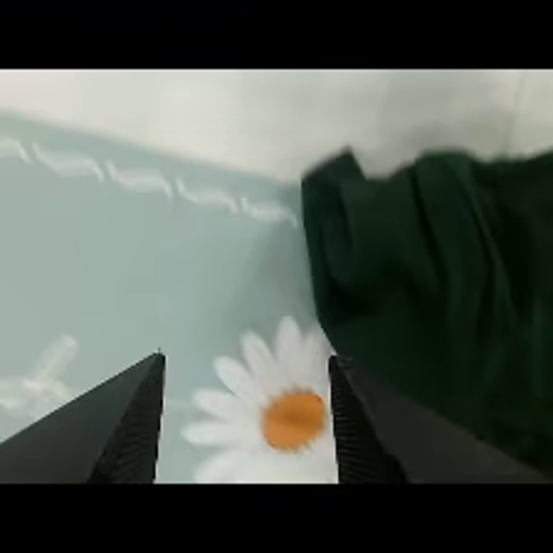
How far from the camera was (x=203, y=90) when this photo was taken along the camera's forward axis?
305mm

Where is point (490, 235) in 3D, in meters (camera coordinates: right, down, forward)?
(0.130, -0.028, 0.333)

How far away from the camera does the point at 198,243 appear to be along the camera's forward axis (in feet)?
1.008

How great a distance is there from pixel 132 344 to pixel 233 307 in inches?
2.19

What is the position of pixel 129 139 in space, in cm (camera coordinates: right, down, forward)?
(-6.4, -7.3, 29.6)

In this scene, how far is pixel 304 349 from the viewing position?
328 mm

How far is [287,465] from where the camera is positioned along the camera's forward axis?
33.3 cm

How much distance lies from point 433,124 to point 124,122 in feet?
0.565

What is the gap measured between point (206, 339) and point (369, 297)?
0.091 metres

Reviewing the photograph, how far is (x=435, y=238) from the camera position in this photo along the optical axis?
32.2 cm

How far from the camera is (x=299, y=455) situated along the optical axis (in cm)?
33.4

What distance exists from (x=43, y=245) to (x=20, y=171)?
1.43 inches

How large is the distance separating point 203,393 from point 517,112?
0.246 metres

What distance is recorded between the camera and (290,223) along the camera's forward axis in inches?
12.59

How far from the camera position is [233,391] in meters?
0.319

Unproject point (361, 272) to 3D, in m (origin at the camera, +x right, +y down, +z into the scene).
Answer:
(0.055, -0.007, 0.317)

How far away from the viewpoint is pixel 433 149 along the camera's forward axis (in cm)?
33.9

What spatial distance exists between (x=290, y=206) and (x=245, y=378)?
9.6 centimetres
